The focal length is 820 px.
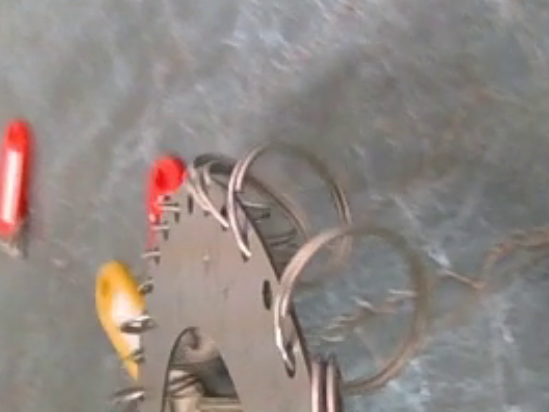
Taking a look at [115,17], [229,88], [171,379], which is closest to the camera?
[171,379]

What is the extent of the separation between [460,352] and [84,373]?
184 mm

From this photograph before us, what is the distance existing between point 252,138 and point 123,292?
81 millimetres

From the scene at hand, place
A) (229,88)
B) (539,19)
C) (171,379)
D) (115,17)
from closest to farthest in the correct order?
(539,19) → (171,379) → (229,88) → (115,17)

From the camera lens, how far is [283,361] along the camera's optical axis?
109 mm

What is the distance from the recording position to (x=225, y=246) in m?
0.14

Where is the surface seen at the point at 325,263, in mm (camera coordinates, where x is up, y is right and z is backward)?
(-13, 11, -179)

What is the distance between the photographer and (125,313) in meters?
0.26

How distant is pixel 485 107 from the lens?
141mm

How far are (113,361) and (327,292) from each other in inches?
4.69

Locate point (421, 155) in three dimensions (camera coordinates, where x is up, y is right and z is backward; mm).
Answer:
(10, 28, -154)

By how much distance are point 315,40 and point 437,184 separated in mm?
48

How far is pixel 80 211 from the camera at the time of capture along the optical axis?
290 millimetres

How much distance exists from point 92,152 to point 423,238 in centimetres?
15.4

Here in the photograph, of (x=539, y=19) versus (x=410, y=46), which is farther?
(x=410, y=46)

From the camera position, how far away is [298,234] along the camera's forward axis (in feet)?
0.59

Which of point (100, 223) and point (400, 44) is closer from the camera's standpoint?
point (400, 44)

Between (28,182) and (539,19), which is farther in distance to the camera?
(28,182)

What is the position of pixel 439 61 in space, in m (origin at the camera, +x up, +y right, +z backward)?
(0.027, 0.031, -0.150)

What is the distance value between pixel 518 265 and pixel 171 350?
7.8 centimetres

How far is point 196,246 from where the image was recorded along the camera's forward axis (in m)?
0.15

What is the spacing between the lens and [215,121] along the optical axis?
0.705 feet

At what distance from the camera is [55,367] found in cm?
32.0
